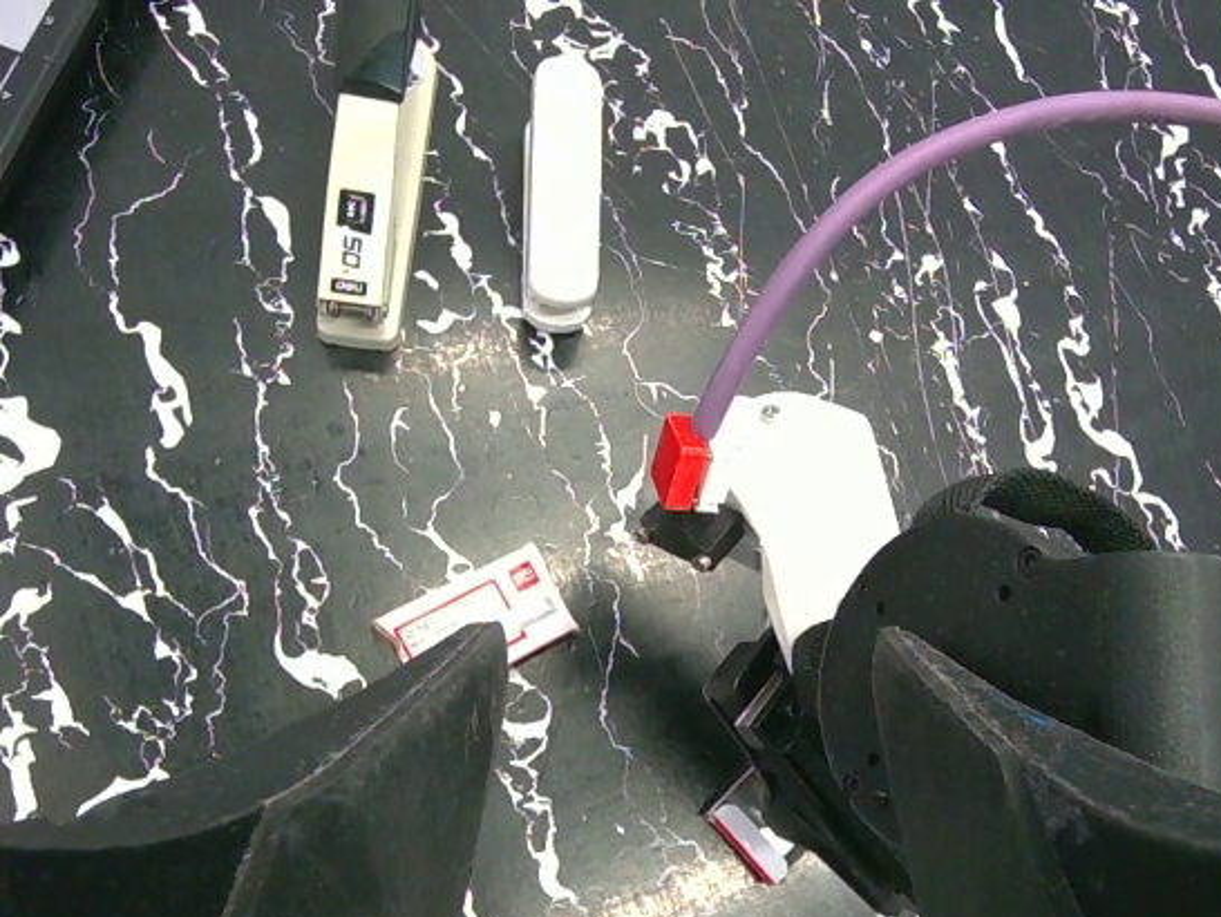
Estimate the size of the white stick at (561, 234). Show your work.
True span ≈ 11.2 cm
Opposite edges: (560, 332), (564, 55)
Apparent span = √((564 - 560)² + (332 - 55)²) = 277 px
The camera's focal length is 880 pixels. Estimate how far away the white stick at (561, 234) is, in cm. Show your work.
Distance from the camera = focal length × true span / apparent span = 880 × 11.2 / 277 = 35.6 cm
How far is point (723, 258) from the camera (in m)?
0.417
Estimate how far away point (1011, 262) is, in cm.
46.2
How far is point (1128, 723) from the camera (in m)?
0.119
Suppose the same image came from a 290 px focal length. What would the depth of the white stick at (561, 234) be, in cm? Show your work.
Distance from the camera = focal length × true span / apparent span = 290 × 11.2 / 277 = 11.7 cm
